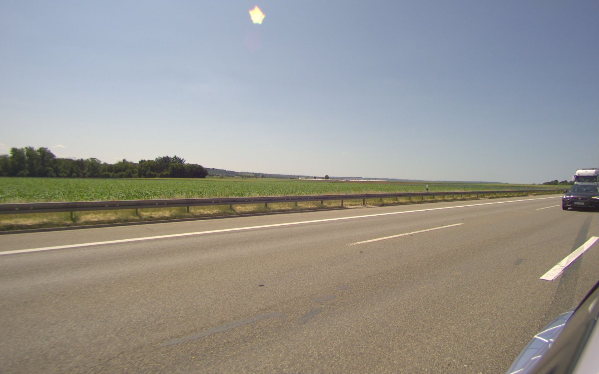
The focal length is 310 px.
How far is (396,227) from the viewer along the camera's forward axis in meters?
10.6

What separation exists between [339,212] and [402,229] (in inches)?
237

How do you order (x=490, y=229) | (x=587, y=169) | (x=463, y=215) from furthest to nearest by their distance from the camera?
1. (x=587, y=169)
2. (x=463, y=215)
3. (x=490, y=229)

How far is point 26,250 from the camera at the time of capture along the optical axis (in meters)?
6.73

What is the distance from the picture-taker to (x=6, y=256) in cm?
612

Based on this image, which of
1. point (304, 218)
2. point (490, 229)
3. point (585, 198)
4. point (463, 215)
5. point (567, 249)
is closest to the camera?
point (567, 249)

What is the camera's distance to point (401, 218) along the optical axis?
1338cm

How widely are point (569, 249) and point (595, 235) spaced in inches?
123

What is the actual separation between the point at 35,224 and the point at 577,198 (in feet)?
86.7

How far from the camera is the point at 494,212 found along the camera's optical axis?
16.3 meters

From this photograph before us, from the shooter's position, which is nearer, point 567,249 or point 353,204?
point 567,249

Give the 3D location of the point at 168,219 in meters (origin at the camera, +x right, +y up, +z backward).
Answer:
(-4.81, -1.32, -11.74)

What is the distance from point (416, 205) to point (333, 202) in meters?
5.57

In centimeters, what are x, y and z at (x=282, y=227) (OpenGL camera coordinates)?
(-42, -142, -1029)

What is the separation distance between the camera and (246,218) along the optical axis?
12843 mm

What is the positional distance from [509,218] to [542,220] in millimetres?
1096

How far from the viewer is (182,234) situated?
883 centimetres

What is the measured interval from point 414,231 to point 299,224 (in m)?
3.84

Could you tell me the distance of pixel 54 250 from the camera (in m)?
6.70

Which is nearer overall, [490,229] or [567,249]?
[567,249]

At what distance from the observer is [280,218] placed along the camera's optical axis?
1270cm

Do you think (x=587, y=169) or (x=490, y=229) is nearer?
(x=490, y=229)

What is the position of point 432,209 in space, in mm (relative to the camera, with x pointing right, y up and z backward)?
(7824, -1443, -17637)
